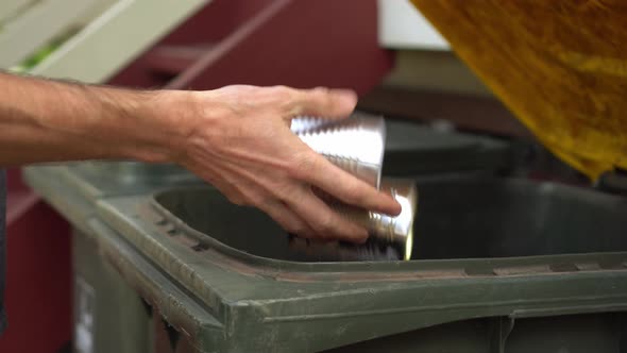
Before I go further, how long is the tin can at (377, 227)?
[A] 189 mm
[B] 110 mm
[B] 110 mm
